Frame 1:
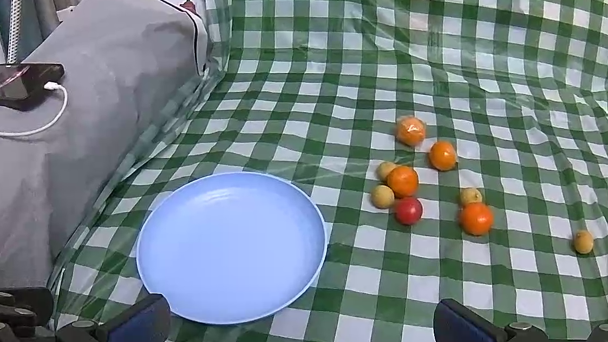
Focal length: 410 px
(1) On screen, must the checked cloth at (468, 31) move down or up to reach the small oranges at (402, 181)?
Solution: down
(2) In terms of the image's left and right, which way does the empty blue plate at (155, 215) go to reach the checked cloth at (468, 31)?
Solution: right
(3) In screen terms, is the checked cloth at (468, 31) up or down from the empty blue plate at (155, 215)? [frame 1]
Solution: up
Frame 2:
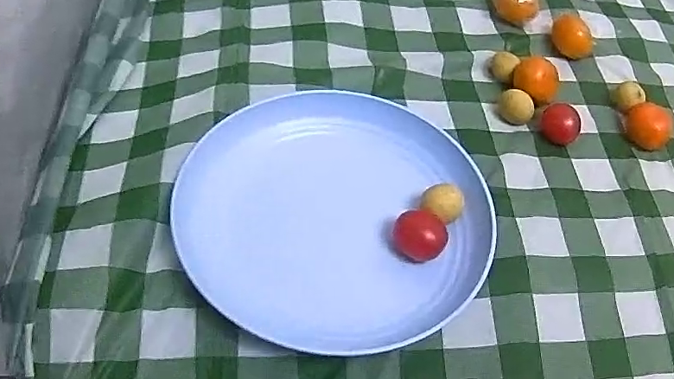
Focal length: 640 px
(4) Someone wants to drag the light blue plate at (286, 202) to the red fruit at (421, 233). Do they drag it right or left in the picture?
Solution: right
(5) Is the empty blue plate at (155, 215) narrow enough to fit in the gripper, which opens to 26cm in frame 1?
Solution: yes
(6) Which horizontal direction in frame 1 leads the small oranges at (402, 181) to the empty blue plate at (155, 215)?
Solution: left
